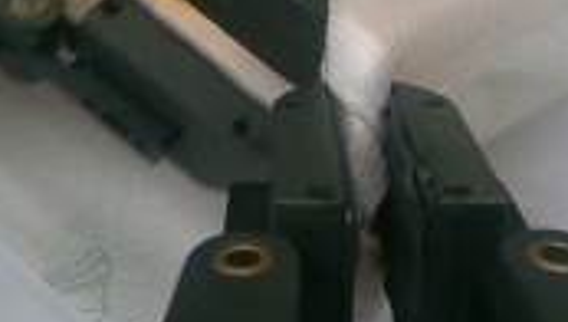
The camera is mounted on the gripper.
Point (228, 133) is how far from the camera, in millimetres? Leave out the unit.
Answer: 109
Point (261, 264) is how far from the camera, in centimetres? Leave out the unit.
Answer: 7.1
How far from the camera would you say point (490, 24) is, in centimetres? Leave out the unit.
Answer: 13.6
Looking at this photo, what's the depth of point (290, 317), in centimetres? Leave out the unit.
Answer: 6.4
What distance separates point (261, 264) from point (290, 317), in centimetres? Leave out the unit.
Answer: 0.8
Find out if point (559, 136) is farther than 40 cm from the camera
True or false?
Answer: False
